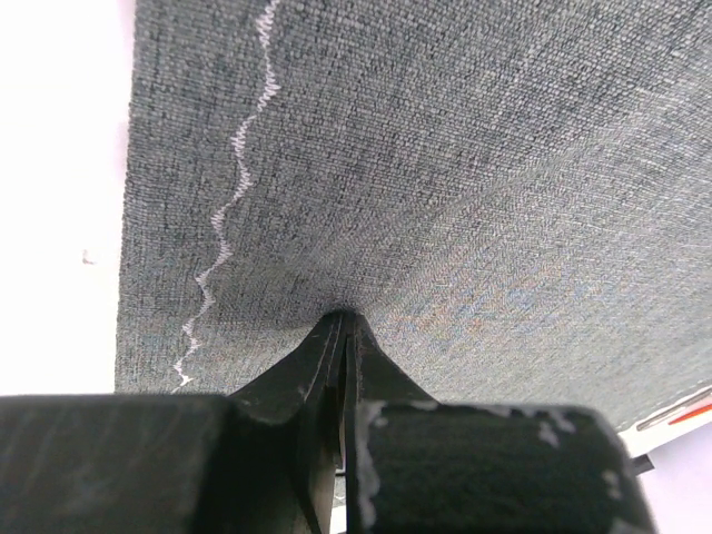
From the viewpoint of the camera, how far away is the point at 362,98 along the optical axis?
86mm

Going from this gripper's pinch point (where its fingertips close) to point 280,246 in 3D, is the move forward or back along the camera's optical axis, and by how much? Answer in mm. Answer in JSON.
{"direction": "back", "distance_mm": 37}

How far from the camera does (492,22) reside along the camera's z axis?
7.9 cm

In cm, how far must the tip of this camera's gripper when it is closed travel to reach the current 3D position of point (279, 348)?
2.6

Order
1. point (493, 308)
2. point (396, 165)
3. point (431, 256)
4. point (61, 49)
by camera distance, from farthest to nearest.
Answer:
1. point (493, 308)
2. point (431, 256)
3. point (396, 165)
4. point (61, 49)

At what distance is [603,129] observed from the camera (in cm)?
10.4

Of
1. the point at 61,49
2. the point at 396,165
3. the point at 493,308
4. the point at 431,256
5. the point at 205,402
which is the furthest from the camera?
the point at 493,308

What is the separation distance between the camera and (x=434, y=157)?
0.100 m

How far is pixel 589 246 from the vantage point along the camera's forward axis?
143 millimetres

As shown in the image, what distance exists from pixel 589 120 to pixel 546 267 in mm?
57

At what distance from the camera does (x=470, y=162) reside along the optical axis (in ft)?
0.339

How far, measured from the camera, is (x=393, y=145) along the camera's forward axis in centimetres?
9.6

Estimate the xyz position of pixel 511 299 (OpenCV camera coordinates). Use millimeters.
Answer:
(54, 9, 157)

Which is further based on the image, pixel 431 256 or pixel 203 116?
pixel 431 256

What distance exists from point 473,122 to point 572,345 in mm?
152

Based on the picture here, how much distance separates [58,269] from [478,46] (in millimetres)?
104

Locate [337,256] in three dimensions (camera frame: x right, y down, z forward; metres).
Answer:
(-0.007, -0.005, 0.121)

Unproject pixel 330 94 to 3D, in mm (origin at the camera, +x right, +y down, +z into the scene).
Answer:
(-6, -35, 84)

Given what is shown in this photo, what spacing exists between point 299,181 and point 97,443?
0.076 m

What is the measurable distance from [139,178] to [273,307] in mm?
56

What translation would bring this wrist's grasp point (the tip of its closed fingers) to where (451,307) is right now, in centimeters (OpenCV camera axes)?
(3.6, -0.5, 0.1)

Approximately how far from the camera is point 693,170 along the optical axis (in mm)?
124

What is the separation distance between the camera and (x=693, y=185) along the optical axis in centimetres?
13.0

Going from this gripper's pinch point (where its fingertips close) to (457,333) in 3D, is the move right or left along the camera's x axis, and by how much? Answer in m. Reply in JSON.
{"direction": "right", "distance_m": 0.042}

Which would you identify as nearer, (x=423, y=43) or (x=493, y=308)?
(x=423, y=43)

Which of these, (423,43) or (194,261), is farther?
(194,261)

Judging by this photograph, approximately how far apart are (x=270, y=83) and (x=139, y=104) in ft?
0.079
